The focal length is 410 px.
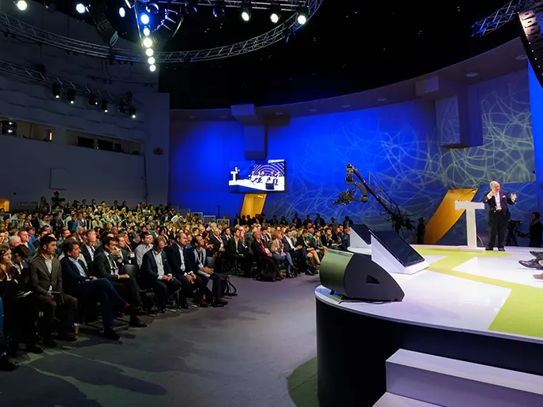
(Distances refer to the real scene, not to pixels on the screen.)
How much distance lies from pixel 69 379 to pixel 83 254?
2.85m

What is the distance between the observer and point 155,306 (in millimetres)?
6422

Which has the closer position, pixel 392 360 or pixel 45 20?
pixel 392 360

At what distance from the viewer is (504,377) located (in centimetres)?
218

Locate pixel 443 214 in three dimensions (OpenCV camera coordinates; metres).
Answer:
(5.79, 0.30, 14.60)

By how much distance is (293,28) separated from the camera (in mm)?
11760

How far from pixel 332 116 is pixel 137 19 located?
31.5 ft

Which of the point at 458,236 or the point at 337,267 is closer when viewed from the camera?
the point at 337,267

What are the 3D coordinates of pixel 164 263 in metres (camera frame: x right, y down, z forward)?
(-1.69, 0.93, 6.32)

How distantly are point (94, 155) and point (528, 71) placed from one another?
1523 centimetres

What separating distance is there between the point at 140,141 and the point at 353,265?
16960 mm

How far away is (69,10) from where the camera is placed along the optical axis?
14749mm

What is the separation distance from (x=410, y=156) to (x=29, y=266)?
13.9m

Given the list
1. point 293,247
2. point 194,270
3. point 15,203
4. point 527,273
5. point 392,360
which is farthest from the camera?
point 15,203

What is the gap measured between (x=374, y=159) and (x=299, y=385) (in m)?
14.0

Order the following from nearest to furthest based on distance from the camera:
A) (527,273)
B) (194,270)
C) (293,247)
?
(527,273) < (194,270) < (293,247)

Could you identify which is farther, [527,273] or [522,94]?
[522,94]

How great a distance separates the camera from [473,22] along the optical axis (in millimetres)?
10546

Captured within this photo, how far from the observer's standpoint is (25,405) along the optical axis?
297 centimetres

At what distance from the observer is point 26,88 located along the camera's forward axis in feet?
45.5

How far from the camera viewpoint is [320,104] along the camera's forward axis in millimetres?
16463

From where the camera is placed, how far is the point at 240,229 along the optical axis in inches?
419

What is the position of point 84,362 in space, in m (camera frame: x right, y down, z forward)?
(-1.81, 1.52, 3.89)
